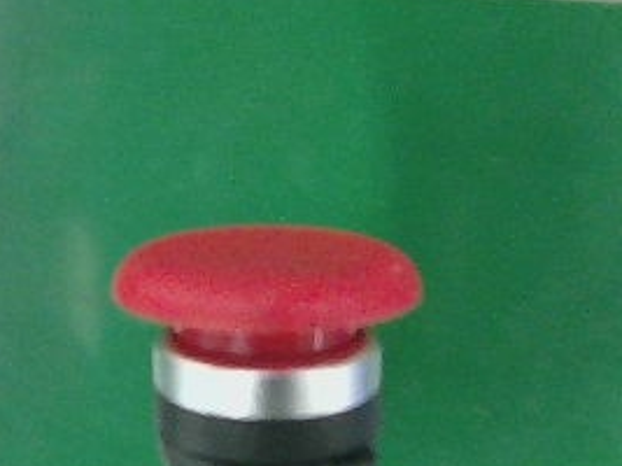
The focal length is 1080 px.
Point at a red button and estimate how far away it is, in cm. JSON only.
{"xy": [243, 294], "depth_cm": 14.5}
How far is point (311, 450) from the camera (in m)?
0.145
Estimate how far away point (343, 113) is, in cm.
20.8
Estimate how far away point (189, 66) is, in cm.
20.8
